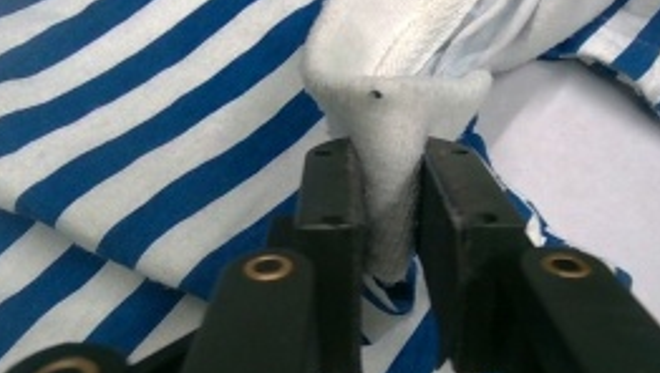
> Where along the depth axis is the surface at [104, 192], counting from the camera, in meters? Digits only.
0.126
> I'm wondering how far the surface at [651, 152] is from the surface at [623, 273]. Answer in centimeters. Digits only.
3.9
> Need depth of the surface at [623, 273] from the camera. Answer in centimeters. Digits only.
13.5
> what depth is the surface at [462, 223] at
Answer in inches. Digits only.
3.0
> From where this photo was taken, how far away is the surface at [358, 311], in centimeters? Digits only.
8.0
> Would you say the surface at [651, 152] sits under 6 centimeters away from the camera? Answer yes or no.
no
